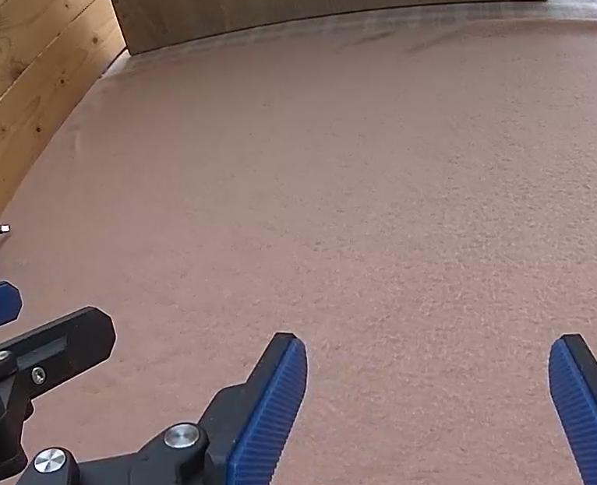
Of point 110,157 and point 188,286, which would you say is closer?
point 188,286

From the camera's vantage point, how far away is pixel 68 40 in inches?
22.78

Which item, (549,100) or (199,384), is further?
(549,100)

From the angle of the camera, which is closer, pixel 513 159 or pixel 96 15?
pixel 513 159

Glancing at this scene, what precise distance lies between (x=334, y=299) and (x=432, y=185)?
100 mm

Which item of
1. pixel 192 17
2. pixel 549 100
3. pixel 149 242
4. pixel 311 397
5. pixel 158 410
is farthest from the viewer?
pixel 192 17

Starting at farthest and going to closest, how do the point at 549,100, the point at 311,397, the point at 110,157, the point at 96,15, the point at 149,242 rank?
the point at 96,15 → the point at 110,157 → the point at 149,242 → the point at 549,100 → the point at 311,397

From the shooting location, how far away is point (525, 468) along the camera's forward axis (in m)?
0.189

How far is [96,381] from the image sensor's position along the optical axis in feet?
1.024

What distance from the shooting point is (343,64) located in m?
0.429

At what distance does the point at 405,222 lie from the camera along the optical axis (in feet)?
0.976

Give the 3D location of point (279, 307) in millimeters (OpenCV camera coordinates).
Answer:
(-12, 40, 293)

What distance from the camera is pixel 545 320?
22.7cm

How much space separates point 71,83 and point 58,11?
108 mm

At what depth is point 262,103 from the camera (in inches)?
16.97

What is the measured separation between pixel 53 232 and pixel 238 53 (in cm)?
27.6

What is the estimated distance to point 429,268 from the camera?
27.3cm

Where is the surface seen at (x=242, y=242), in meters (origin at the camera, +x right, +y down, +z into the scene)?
(-0.039, 0.000, 0.337)

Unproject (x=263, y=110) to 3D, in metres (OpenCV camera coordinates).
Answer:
(-0.034, -0.116, 0.422)

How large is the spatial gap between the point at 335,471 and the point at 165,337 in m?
0.147

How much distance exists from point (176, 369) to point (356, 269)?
0.131m

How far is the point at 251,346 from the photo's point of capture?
28.5cm

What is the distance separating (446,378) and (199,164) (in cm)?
27.5
